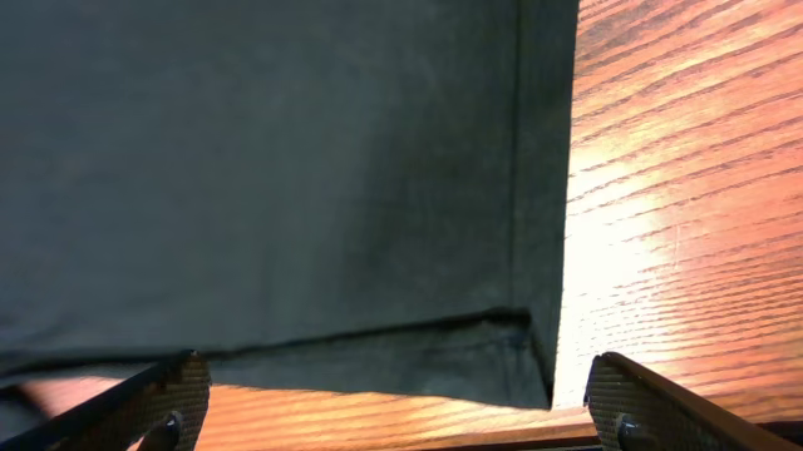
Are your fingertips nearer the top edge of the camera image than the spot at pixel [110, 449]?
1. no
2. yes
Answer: 2
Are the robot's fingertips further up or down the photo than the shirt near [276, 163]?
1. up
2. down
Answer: 2
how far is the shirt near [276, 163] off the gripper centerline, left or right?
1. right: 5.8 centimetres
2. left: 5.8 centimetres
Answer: 2
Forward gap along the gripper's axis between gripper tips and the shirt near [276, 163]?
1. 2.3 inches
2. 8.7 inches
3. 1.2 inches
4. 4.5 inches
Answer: 4
